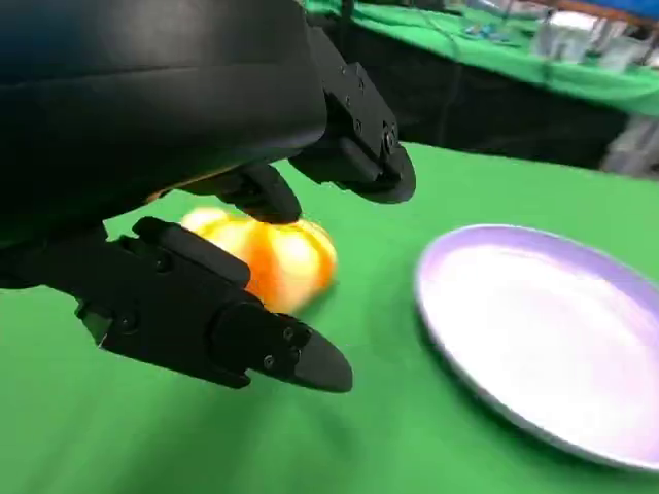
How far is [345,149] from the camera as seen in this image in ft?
0.409

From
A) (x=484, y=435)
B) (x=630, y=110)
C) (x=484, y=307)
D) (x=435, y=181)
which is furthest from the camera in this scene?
(x=630, y=110)

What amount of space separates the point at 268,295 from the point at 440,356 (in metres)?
0.112

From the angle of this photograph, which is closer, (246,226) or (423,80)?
(246,226)

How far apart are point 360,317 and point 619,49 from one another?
0.871m

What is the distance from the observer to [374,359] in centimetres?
24.0

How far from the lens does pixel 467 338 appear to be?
10.32 inches

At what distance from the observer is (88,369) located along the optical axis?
20.6 cm

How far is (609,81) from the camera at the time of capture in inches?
29.74

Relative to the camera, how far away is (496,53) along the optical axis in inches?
29.43

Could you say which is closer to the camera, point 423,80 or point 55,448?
point 55,448

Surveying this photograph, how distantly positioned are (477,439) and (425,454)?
3.1cm

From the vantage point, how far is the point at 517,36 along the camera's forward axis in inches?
35.11

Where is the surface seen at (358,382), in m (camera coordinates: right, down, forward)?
(0.013, 0.075, 0.226)

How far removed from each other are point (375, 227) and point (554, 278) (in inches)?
5.91

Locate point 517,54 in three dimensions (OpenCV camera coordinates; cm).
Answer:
(34.3, -36.8, 75.6)

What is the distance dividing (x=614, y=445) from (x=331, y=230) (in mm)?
235

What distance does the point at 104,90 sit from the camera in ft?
0.182

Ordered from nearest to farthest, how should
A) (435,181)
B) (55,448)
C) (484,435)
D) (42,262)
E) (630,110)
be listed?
1. (42,262)
2. (55,448)
3. (484,435)
4. (435,181)
5. (630,110)

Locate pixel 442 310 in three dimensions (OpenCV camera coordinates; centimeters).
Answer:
(7.3, 4.2, 27.6)

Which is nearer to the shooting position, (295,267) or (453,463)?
(453,463)

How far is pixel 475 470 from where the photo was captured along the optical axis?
194 millimetres

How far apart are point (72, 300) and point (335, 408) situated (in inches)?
6.65
